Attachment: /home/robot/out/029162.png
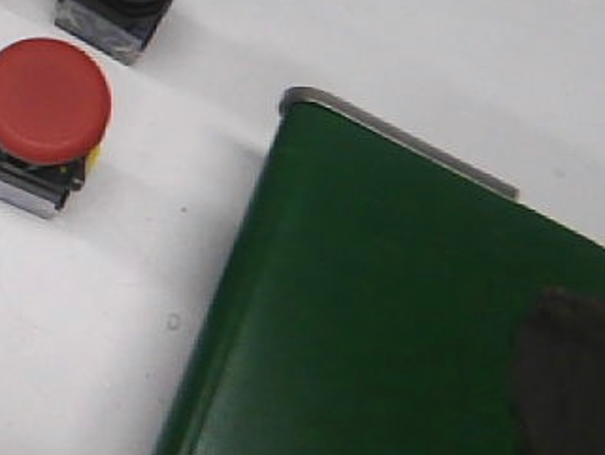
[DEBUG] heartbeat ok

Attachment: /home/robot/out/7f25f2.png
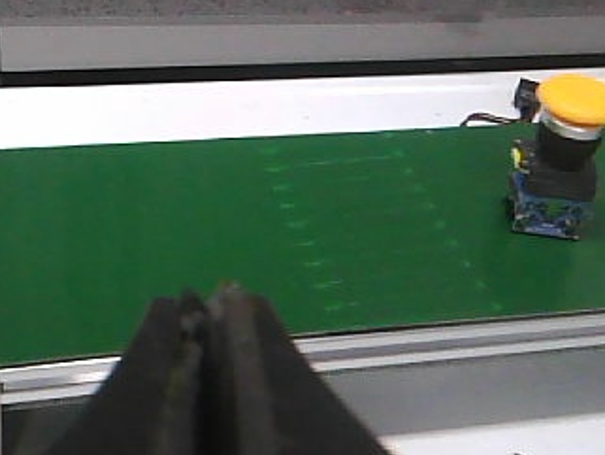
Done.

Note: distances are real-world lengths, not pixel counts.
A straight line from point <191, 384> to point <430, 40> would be 67 cm long.
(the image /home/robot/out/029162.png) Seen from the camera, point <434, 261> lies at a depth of 30 cm.
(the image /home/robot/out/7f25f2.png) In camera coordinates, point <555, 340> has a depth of 45 cm.
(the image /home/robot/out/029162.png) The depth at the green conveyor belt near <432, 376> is 29 cm.
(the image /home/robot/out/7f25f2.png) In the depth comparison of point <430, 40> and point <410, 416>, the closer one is point <410, 416>.
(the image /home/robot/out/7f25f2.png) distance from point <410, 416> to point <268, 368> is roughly 40 cm
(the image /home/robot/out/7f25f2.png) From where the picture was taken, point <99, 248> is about 43 cm away.
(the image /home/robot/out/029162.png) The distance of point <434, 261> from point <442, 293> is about 1 cm.
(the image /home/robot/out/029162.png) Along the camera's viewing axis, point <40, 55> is 26 cm out.
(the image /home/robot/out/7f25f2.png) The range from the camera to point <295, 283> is 43 cm.
